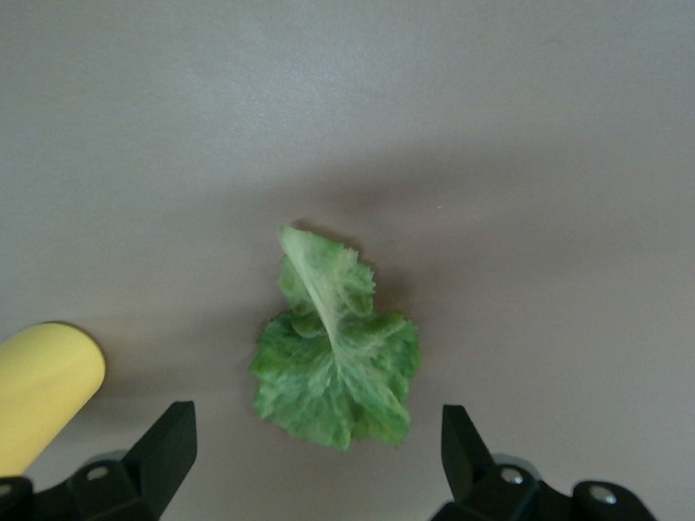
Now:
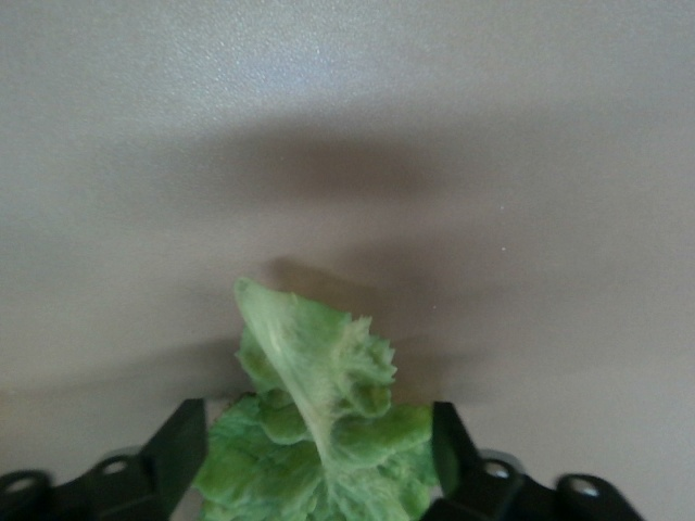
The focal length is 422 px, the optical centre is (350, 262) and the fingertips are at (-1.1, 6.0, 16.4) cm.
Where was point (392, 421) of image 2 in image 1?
[376, 322]
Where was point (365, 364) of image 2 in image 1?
[355, 280]
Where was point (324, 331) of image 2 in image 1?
[328, 254]
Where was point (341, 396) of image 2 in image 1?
[341, 301]
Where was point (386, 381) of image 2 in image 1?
[369, 292]
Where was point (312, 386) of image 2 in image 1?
[323, 291]
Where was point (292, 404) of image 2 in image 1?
[312, 309]
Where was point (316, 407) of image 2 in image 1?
[326, 306]
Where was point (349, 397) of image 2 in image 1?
[346, 302]
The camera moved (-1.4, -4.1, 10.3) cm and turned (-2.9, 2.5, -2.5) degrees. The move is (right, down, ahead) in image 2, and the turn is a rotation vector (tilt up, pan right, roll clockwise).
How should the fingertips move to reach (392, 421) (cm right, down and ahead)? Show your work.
Match in image 1: (376, 322)
Lens distortion: small
With the camera's turn undone = (376, 322) rotated by (2.9, -2.5, 2.5) degrees = (355, 301)
Disparity in y = 301 - 421 = -120 px
Pixels from centre = 301 - 262 = 39 px
Depth = (focal length * move down - pixels from centre * move ahead) / disparity = (422 * (-4.1) - 39 * 10.3) / (-120) = (-1730.2 - 401.7) / (-120) = -2131.9 / (-120) = 17.8 cm
Right of the camera = (x - centre x) * depth / focal length = (392 - 350) * 17.8 / 422 = 1.8 cm
Down from the camera = (y - centre y) * depth / focal length = (421 - 262) * 17.8 / 422 = 6.7 cm
From the fingertips = (right, down, depth) - fingertips = (1.8, 6.7, 17.8) - (-1.1, 6.0, 16.4) = (2.9, 0.7, 1.4) cm
Between the fingers? maybe
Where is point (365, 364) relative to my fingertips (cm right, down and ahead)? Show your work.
Match in image 1: (355, 280)
Lens distortion: small
With the camera's turn undone = (355, 280) rotated by (2.9, -2.5, 2.5) degrees = (336, 258)
Disparity in y = 258 - 364 = -106 px
Pixels from centre = 258 - 262 = -4 px
Depth = (focal length * move down - pixels from centre * move ahead) / disparity = (422 * (-4.1) - (-4) * 10.3) / (-106) = (-1730.2 - (-41.2)) / (-106) = -1689 / (-106) = 15.9 cm
Right of the camera = (x - centre x) * depth / focal length = (365 - 350) * 15.9 / 422 = 0.6 cm
Down from the camera = (y - centre y) * depth / focal length = (364 - 262) * 15.9 / 422 = 3.8 cm
From the fingertips = (right, down, depth) - fingertips = (0.6, 3.8, 15.9) - (-1.1, 6.0, 16.4) = (1.7, -2.2, -0.5) cm
Between the fingers? no
